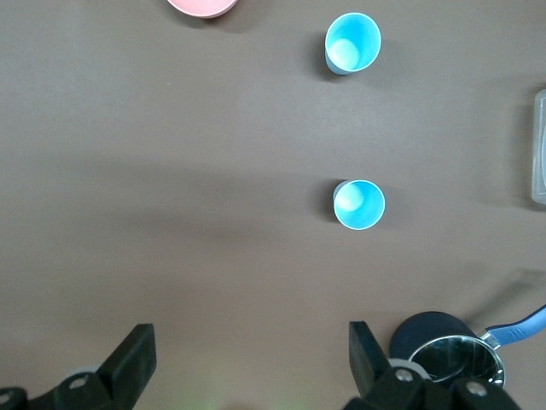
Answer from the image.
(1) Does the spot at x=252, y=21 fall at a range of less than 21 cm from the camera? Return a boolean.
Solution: false
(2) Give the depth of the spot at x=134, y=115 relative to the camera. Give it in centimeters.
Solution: It's roughly 55.9 cm from the lens.
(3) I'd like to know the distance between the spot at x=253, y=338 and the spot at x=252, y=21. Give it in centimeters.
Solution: My estimate is 56.3 cm.
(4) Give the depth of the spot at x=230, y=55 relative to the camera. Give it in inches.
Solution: Maybe 21.0 in.
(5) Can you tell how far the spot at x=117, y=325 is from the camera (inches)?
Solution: 25.4 in or so.
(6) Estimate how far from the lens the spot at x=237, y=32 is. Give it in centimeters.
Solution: Depth: 52.6 cm.
